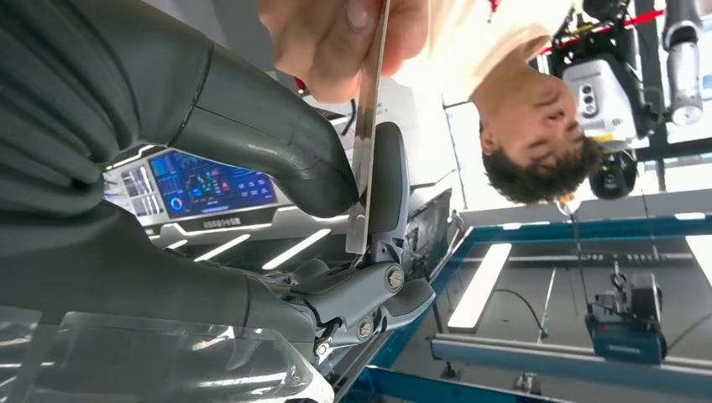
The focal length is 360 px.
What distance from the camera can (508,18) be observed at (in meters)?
0.633

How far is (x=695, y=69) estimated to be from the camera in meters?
1.277

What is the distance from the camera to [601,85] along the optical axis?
4.600 feet

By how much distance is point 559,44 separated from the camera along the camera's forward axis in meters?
1.599

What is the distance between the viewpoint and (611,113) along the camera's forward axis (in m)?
1.409

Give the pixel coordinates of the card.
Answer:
(368,133)

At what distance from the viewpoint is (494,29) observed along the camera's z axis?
2.087 ft

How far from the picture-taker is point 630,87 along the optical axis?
1.410m
